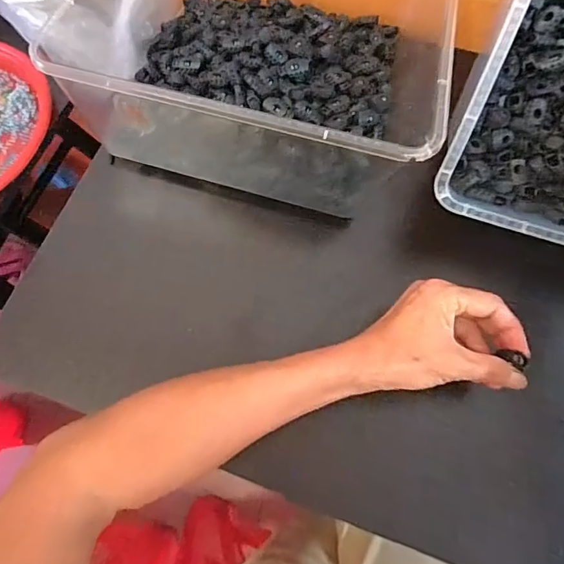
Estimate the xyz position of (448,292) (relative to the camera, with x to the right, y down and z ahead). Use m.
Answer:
(0.115, 0.002, 0.344)

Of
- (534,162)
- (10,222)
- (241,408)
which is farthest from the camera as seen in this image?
(10,222)

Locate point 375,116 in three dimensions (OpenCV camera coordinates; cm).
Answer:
(8.2, -15.1, 39.6)

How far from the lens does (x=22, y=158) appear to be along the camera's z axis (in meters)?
0.392

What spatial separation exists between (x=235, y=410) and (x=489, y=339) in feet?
0.651

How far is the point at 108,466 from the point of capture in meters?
0.282

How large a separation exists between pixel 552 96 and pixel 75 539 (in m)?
0.456

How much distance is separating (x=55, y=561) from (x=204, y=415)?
0.107 metres

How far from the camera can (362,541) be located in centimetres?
49.2

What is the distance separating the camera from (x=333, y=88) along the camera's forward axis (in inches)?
15.42

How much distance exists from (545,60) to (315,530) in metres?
0.487

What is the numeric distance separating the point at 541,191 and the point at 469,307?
0.122 meters

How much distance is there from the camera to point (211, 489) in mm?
1164

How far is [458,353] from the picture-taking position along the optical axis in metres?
0.335

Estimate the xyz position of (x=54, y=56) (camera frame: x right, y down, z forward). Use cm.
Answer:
(-25.4, -25.0, 43.1)

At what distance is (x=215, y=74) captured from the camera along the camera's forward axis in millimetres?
374

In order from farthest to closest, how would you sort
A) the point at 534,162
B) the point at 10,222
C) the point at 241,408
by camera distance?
1. the point at 10,222
2. the point at 534,162
3. the point at 241,408

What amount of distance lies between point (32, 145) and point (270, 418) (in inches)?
13.05

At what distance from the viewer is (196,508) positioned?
104.7 centimetres

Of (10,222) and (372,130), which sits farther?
(10,222)

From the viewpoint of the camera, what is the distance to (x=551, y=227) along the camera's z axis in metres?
0.376

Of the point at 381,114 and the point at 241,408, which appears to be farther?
the point at 381,114
